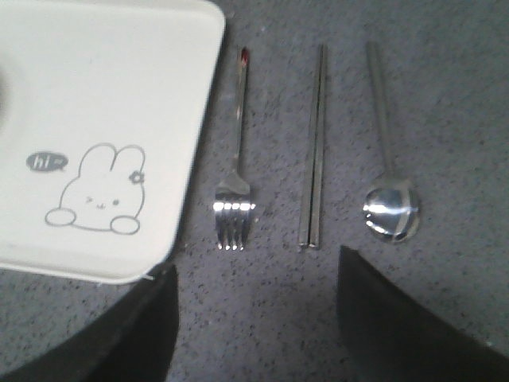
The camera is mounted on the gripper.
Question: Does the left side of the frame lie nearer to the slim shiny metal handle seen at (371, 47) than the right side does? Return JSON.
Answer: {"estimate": "no"}

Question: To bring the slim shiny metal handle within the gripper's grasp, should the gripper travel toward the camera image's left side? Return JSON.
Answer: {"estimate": "no"}

